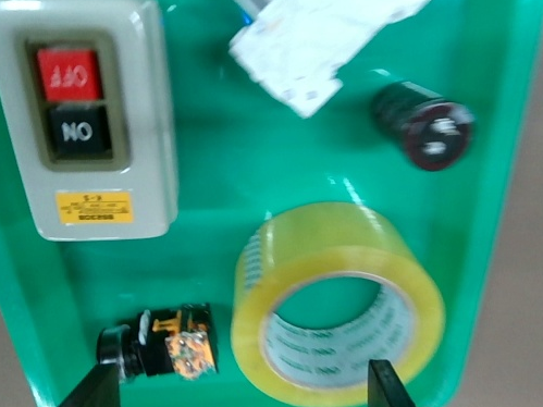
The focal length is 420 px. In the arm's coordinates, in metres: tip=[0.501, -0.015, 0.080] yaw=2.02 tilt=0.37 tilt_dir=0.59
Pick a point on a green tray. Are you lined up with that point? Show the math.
Green tray: pixel (204, 227)
Going straight down, the gripper lands at: (245, 289)
Error right in the picture ≈ -0.023 m
Error up in the picture ≈ 0.014 m
Picture right, in the arm's axes = (cos(yaw), sin(yaw)) = (cos(2.02), sin(2.02)) = (-0.434, 0.901)
Picture up, in the arm's axes = (-sin(yaw), cos(yaw)) = (-0.901, -0.434)
Move = error right × picture right + error up × picture up = -0.023 × (-0.434, 0.901) + 0.014 × (-0.901, -0.434) = (-0.003, -0.027) m
New position = tip + move = (0.501, -0.015) + (-0.003, -0.027) = (0.498, -0.042) m
Length of the move = √((-0.003)² + (-0.027)²) = 0.027 m
Lined up (within 0.02 m)? 0.027 ≥ 0.02, so no
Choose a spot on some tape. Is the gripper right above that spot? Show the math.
Tape: pixel (329, 237)
Going straight down, the gripper lands at: (245, 289)
Error right in the picture ≈ 0.042 m
Error up in the picture ≈ 0.025 m
Picture right, in the arm's axes = (cos(yaw), sin(yaw)) = (cos(2.02), sin(2.02)) = (-0.434, 0.901)
Picture up, in the arm's axes = (-sin(yaw), cos(yaw)) = (-0.901, -0.434)
Move = error right × picture right + error up × picture up = 0.042 × (-0.434, 0.901) + 0.025 × (-0.901, -0.434) = (-0.041, 0.027) m
New position = tip + move = (0.501, -0.015) + (-0.041, 0.027) = (0.460, 0.012) m
Length of the move = √((-0.041)² + 0.027²) = 0.049 m
Lined up (within 0.02 m)? 0.049 ≥ 0.02, so no
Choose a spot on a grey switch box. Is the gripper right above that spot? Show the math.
Grey switch box: pixel (84, 120)
Going straight down, the gripper lands at: (245, 289)
Error right in the picture ≈ -0.058 m
Error up in the picture ≈ 0.090 m
Picture right, in the arm's axes = (cos(yaw), sin(yaw)) = (cos(2.02), sin(2.02)) = (-0.434, 0.901)
Picture up, in the arm's axes = (-sin(yaw), cos(yaw)) = (-0.901, -0.434)
Move = error right × picture right + error up × picture up = -0.058 × (-0.434, 0.901) + 0.090 × (-0.901, -0.434) = (-0.056, -0.091) m
New position = tip + move = (0.501, -0.015) + (-0.056, -0.091) = (0.445, -0.106) m
Length of the move = √((-0.056)² + (-0.091)²) = 0.107 m
Lined up (within 0.02 m)? 0.107 ≥ 0.02, so no
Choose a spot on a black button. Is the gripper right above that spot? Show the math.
Black button: pixel (423, 124)
Going straight down, the gripper lands at: (245, 289)
Error right in the picture ≈ 0.077 m
Error up in the picture ≈ 0.083 m
Picture right, in the arm's axes = (cos(yaw), sin(yaw)) = (cos(2.02), sin(2.02)) = (-0.434, 0.901)
Picture up, in the arm's axes = (-sin(yaw), cos(yaw)) = (-0.901, -0.434)
Move = error right × picture right + error up × picture up = 0.077 × (-0.434, 0.901) + 0.083 × (-0.901, -0.434) = (-0.108, 0.033) m
New position = tip + move = (0.501, -0.015) + (-0.108, 0.033) = (0.393, 0.018) m
Length of the move = √((-0.108)² + 0.033²) = 0.113 m
Lined up (within 0.02 m)? 0.113 ≥ 0.02, so no
